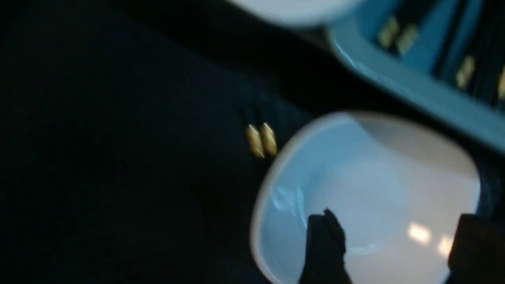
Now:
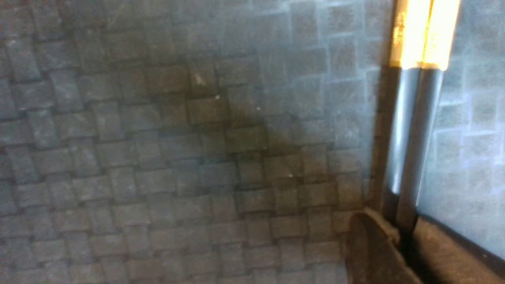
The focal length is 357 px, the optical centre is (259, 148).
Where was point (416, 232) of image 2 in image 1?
on the gripper
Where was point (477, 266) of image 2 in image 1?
on the gripper
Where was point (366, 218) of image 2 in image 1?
on the gripper
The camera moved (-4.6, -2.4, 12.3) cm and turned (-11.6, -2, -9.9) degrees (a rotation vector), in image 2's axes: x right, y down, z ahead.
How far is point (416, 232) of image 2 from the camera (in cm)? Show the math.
Same point in image 1: it moves with the camera, so can't triangulate
Depth ≈ 10.5 cm
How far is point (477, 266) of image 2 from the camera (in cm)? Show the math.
Same point in image 1: it moves with the camera, so can't triangulate
Depth ≈ 8.4 cm
